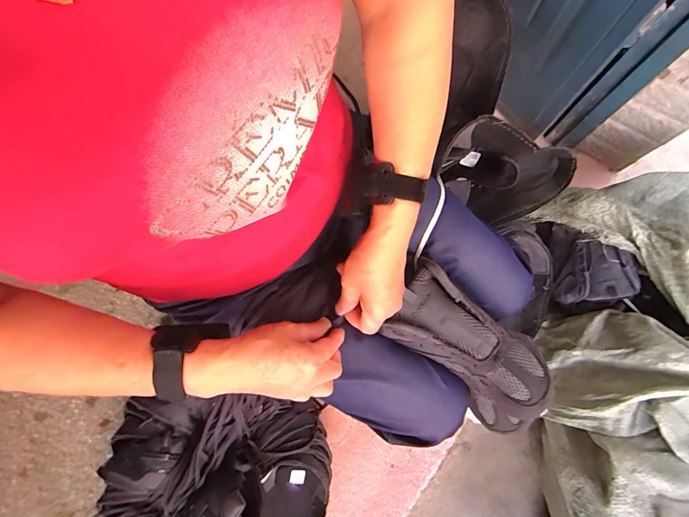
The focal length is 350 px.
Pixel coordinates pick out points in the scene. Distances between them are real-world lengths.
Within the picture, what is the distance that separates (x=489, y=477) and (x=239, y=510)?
0.558 metres

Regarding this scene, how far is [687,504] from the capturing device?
0.490m

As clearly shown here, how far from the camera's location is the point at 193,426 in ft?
2.118

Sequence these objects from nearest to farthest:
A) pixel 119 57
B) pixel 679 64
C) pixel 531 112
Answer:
1. pixel 119 57
2. pixel 679 64
3. pixel 531 112

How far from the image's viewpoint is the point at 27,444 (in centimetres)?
81.2

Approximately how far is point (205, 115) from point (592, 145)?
1047 mm

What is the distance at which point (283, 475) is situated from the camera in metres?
0.686

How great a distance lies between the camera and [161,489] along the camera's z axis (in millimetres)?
607

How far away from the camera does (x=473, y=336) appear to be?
37.6cm

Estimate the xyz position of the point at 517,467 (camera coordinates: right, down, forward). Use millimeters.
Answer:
(397, 481, 800)

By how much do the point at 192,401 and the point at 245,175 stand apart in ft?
1.925

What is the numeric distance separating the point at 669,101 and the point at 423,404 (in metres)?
0.801

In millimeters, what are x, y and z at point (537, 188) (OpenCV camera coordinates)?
(292, -106, 527)

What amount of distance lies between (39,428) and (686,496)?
4.107 feet

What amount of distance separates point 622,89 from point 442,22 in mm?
679

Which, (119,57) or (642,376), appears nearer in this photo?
(119,57)

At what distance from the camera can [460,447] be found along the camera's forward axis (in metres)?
0.788

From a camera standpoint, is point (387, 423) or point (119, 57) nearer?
point (119, 57)

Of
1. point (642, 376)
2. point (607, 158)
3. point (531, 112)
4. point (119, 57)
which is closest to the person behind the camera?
point (119, 57)

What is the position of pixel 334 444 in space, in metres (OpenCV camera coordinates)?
(-0.021, 0.416, 0.782)

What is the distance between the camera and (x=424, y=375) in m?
0.403

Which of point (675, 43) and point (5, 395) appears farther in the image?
point (5, 395)

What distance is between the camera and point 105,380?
0.866 feet
